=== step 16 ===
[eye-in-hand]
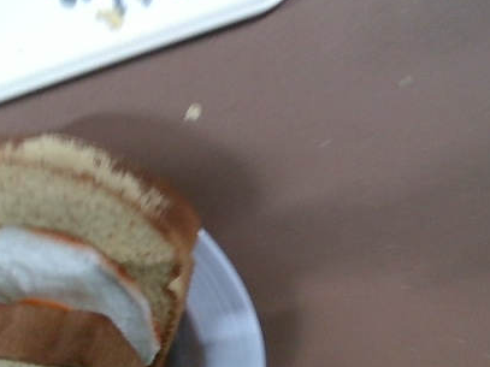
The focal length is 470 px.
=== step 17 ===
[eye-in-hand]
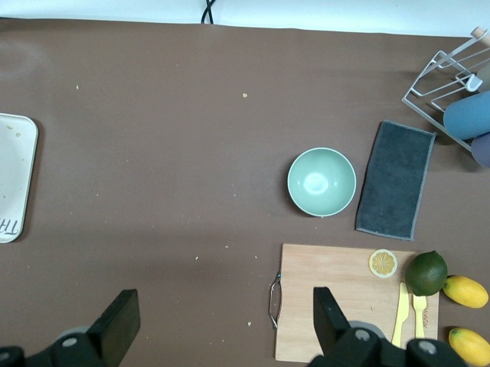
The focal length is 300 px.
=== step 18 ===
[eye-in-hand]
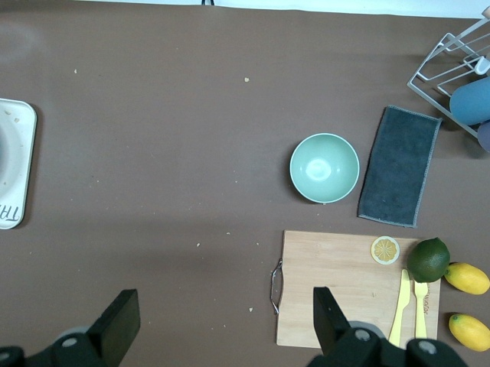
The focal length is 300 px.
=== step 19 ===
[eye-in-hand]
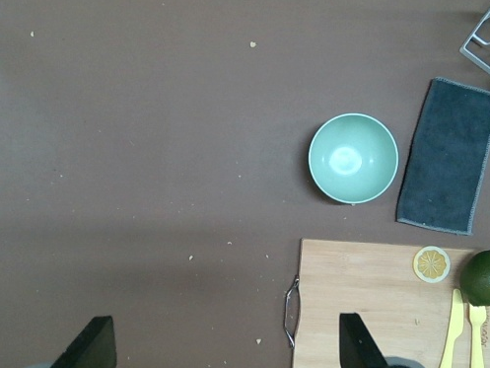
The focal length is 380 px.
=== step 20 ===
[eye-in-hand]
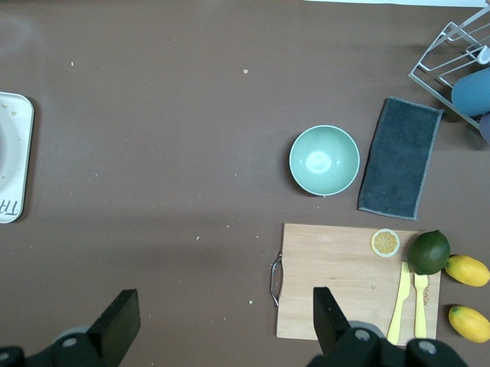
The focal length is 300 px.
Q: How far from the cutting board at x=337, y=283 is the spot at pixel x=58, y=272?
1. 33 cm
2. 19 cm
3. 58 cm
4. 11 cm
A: 3
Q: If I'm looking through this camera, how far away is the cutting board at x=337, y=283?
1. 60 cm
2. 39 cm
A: 1
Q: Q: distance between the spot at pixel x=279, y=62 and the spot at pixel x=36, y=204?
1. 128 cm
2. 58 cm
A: 2
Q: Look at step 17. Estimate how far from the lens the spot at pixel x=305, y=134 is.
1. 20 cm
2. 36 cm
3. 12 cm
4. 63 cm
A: 4
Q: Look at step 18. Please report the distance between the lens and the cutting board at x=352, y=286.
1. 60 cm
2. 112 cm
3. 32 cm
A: 1
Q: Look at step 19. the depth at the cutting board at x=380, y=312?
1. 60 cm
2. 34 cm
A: 1
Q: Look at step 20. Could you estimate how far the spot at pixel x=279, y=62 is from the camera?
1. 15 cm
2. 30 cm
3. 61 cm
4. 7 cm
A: 3
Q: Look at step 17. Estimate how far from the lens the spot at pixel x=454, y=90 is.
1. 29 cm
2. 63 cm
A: 2
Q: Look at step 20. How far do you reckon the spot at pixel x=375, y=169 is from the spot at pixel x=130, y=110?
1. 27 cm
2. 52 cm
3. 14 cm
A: 2
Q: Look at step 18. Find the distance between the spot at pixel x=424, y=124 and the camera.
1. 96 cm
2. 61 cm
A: 2
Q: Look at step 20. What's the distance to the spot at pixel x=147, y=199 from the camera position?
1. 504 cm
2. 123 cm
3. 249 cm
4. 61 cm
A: 4
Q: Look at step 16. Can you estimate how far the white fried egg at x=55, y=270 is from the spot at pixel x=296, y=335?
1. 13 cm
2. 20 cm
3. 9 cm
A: 1
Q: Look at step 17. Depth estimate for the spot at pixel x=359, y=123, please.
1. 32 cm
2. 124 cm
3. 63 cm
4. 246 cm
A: 3
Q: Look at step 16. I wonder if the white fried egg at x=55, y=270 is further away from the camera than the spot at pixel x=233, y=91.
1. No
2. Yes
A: 1
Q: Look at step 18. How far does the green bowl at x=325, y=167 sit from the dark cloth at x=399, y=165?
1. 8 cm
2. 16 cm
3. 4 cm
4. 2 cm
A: 2
